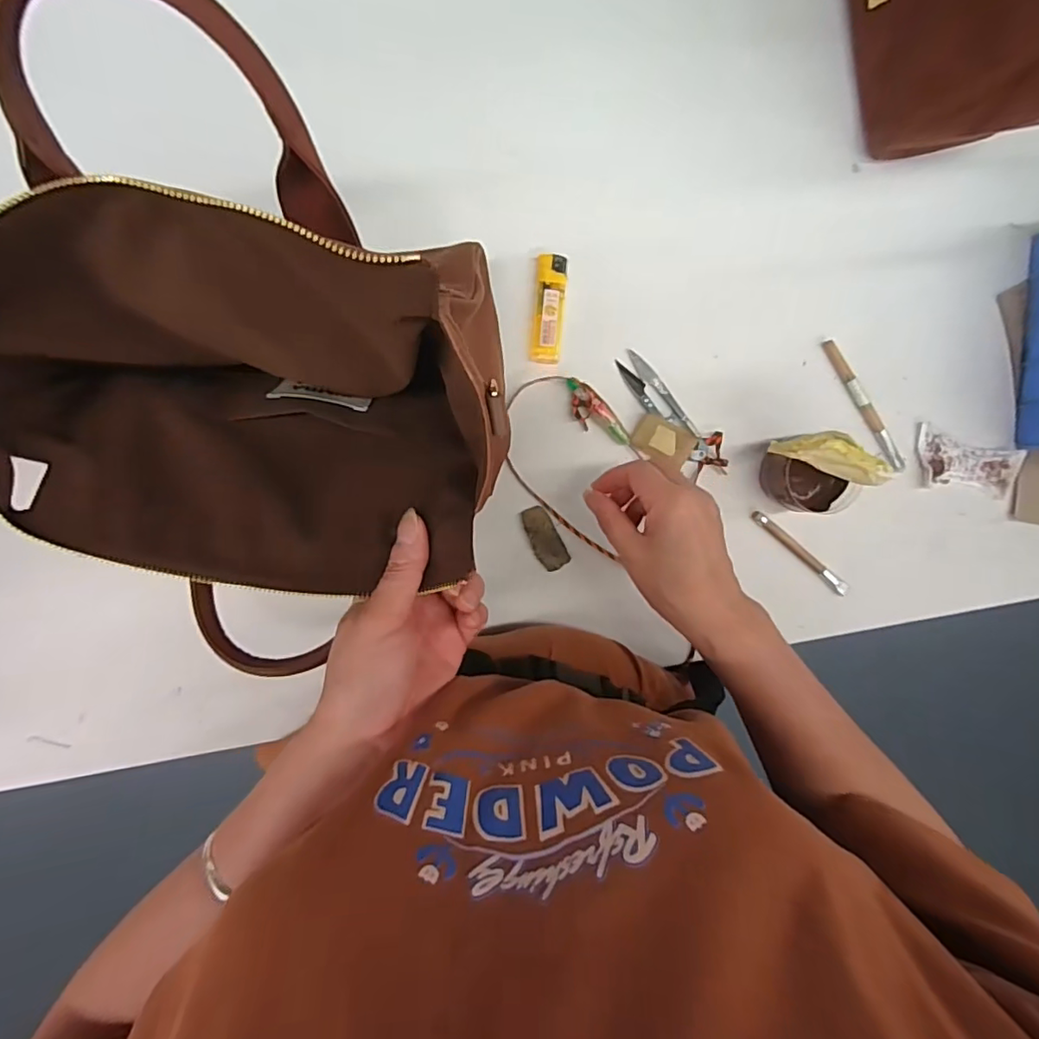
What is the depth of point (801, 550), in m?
0.476
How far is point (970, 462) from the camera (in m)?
0.486
